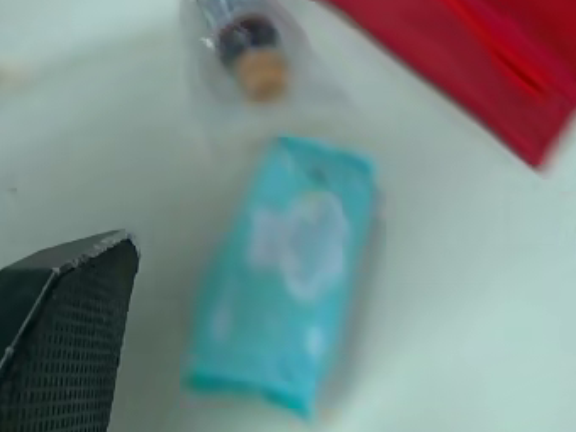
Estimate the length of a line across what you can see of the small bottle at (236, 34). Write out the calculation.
Physical size ~ 2.7 cm
Edge pixels: (213, 44), (271, 21)
Size in pixels = sqrt((271 - 213)**2 + (44 - 21)**2) = 62 px
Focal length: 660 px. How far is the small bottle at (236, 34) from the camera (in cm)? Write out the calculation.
Depth = focal length * physical size / size in pixels = 660 * 2.7 / 62 = 28.7 cm
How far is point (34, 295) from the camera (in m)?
0.072
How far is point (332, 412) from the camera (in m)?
0.224
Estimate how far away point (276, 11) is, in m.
0.301
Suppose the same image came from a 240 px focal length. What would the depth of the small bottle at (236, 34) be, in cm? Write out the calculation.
Depth = focal length * physical size / size in pixels = 240 * 2.7 / 62 = 10.5 cm
